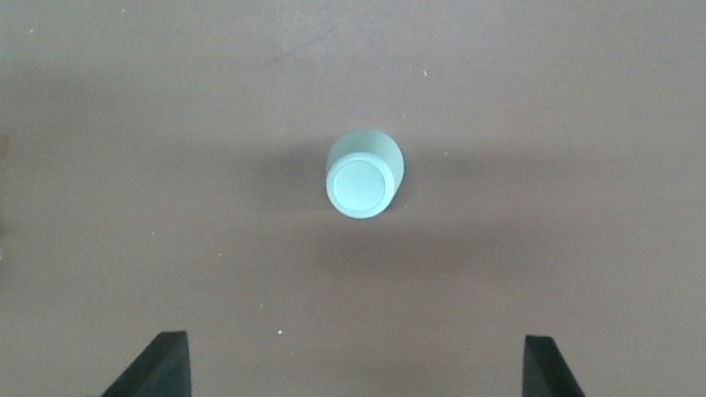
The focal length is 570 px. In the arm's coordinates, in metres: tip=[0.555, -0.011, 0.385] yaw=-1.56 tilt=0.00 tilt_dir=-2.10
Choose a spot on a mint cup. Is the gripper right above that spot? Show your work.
Mint cup: pixel (365, 173)
Spot straight below the gripper: (382, 172)
Gap right in the image ≈ -0.014 m
Gap up in the image ≈ 0.000 m
Image right, in the arm's axes = (cos(yaw), sin(yaw)) = (cos(-1.56), sin(-1.56)) = (0.011, -1.000)
Image up, in the arm's axes = (-sin(yaw), cos(yaw)) = (1.000, 0.011)
Move = gap right * image right + gap up * image up = -0.014 * (0.011, -1.000) + 0.000 * (1.000, 0.011) = (0.000, 0.014) m
Target = tip + move = (0.555, -0.011) + (0.000, 0.014) = (0.555, 0.003) m
Distance to move = sqrt(0.000^2 + 0.014^2) = 0.014 m
Lined up (within 0.02 m)? 0.014 < 0.02, so yes
